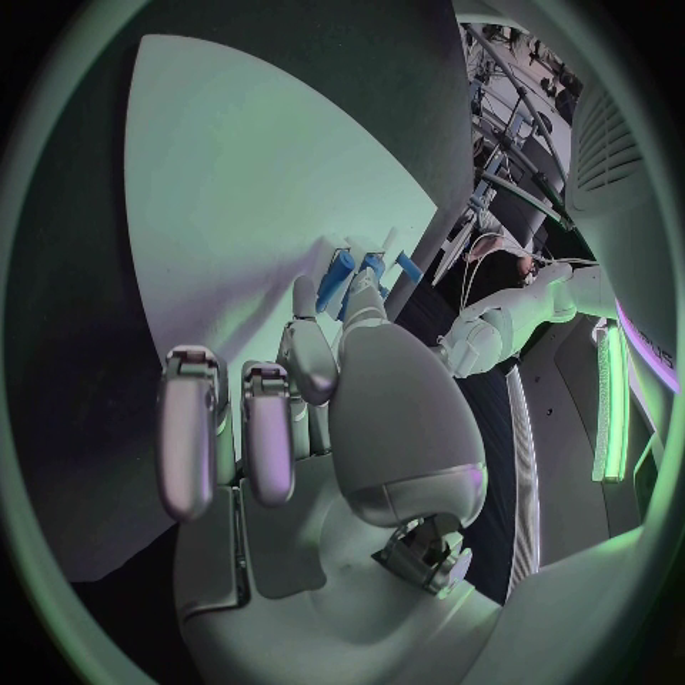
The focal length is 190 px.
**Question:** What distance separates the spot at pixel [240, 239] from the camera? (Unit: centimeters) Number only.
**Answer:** 8.2

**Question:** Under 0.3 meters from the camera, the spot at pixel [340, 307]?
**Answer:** yes

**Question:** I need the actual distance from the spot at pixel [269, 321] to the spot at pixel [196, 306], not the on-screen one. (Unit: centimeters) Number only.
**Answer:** 6.0

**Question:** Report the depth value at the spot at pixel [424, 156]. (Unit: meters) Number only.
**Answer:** 0.155

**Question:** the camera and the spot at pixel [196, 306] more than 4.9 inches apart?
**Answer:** no

